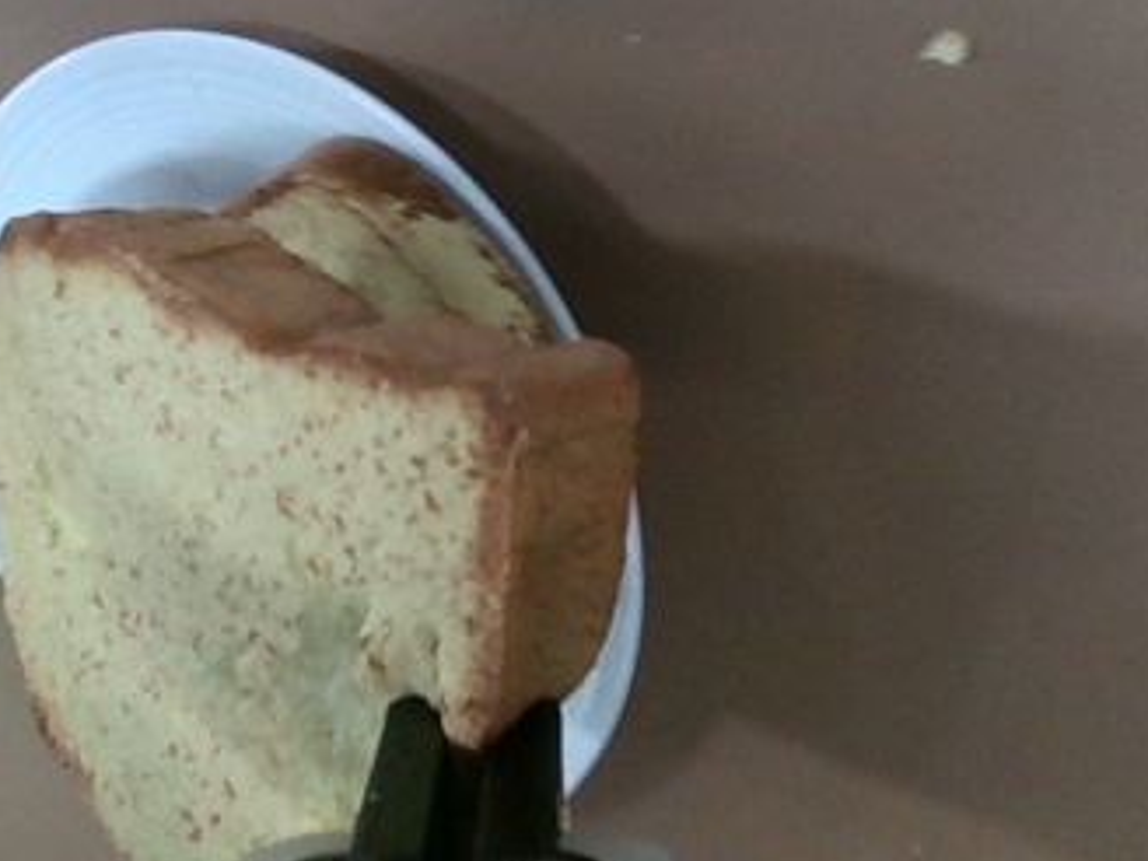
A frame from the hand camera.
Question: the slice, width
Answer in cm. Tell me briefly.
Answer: 11.0cm, roughly.

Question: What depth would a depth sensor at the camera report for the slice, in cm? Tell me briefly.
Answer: Somewhere near 17.2cm.

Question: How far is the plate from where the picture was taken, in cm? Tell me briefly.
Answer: Close to 33.3cm.

